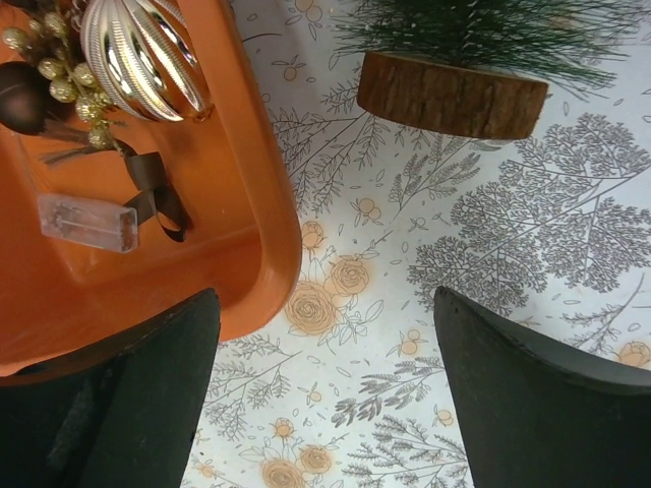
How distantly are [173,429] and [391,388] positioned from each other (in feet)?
0.723

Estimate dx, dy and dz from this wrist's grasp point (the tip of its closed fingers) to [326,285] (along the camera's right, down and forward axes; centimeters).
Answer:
(-0.1, 0.7, 14.0)

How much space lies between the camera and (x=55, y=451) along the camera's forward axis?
63 mm

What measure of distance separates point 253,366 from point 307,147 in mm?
181

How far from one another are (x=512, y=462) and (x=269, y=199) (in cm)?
12.2

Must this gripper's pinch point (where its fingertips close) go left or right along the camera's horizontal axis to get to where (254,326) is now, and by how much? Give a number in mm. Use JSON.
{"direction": "left", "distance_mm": 33}

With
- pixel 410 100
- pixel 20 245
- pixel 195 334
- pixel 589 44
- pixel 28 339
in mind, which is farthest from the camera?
pixel 20 245

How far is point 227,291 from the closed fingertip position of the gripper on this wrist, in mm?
79

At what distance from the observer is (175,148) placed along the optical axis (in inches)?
11.12

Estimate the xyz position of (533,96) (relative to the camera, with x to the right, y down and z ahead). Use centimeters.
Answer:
(8.8, -6.6, 17.1)

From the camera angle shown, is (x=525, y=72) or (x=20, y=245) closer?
(x=525, y=72)

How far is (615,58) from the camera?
0.209m

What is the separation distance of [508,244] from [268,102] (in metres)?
0.180

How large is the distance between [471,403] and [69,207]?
31.4 centimetres

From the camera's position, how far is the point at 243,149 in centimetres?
16.1

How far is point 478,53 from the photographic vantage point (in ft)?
0.725

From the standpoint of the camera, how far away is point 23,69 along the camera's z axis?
0.252 meters

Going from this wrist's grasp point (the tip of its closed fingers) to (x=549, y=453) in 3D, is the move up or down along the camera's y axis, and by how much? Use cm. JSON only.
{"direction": "down", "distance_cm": 1.8}

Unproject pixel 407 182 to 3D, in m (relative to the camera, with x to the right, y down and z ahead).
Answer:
(0.050, -0.042, 0.254)

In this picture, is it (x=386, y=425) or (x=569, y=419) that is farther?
(x=386, y=425)

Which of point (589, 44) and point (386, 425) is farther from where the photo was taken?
point (386, 425)

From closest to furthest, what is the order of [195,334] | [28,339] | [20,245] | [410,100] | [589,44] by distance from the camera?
[195,334], [410,100], [589,44], [28,339], [20,245]

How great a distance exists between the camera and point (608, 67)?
0.211 metres

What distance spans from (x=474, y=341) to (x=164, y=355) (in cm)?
8.2

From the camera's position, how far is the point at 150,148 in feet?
0.943

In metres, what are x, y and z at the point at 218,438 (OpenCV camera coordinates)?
(-0.101, 0.173, 0.360)

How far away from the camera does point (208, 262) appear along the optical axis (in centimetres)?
28.2
